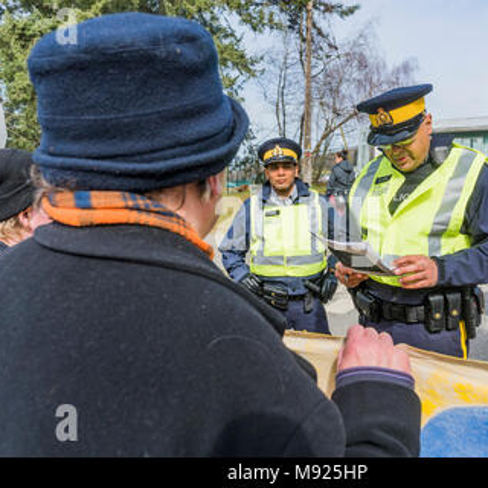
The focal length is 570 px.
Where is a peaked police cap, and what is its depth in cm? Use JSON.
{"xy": [395, 113], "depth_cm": 192.3}
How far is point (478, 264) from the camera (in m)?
1.81
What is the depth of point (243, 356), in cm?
85.1
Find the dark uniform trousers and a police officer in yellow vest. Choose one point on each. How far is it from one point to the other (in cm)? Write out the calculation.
Dark uniform trousers: at (423, 336), depth ≈ 187.3 cm
Police officer in yellow vest: at (427, 227), depth ≈ 186.3 cm
Gap in the image plane ≈ 35.7 cm
Depth gap = 187.3 - 186.3 = 1.0 cm
Distance = √(gap in the image plane² + depth gap²) = √(35.7² + 1.0²) = 35.7 cm
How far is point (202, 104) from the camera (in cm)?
92.8
